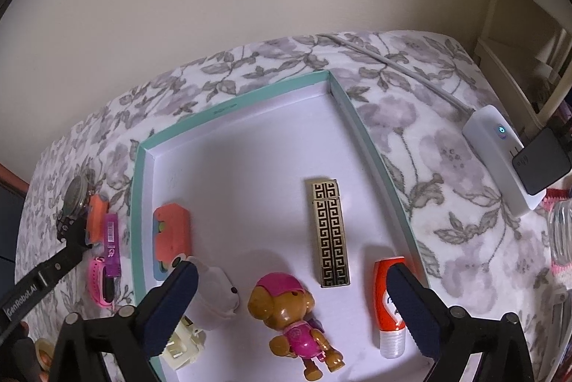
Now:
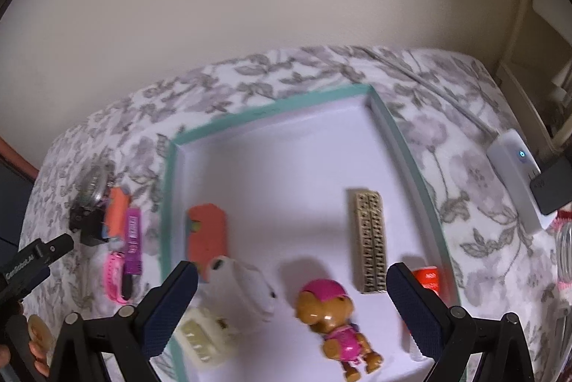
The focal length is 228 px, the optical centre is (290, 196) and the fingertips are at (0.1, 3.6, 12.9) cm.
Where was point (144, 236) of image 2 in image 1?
[121, 240]
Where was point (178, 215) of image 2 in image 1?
[146, 216]
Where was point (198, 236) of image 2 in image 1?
[164, 236]
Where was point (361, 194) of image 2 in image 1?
[318, 184]
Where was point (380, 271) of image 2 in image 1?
[339, 263]
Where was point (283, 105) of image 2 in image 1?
[241, 100]
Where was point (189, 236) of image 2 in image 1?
[155, 236]
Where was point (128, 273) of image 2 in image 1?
[108, 276]
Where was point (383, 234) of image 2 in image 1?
[341, 224]
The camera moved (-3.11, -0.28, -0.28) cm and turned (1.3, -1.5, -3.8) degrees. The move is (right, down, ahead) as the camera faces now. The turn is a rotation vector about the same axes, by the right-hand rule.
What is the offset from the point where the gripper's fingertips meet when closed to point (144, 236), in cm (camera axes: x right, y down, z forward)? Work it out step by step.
Same point in image 1: (121, 240)
Lens distortion: too large to triangulate
Depth by eye ≈ 22.2 cm
Right of the camera ≈ -16.9 cm
Down from the camera ≈ 4.7 cm
From the fingertips = (right, down, depth) − fingertips = (-16.9, 4.7, 22.2) − (0.1, 3.6, 12.9) = (-17.0, 1.1, 9.3) cm
Between the fingers? no
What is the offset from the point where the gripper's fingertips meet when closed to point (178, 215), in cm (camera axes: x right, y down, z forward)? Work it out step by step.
Same point in image 1: (146, 216)
Lens distortion: too large to triangulate
Depth by eye ≈ 21.3 cm
Right of the camera ≈ -11.5 cm
Down from the camera ≈ 1.9 cm
From the fingertips = (right, down, depth) − fingertips = (-11.5, 1.9, 21.3) − (0.1, 3.6, 12.9) = (-11.6, -1.7, 8.4) cm
Between the fingers? no
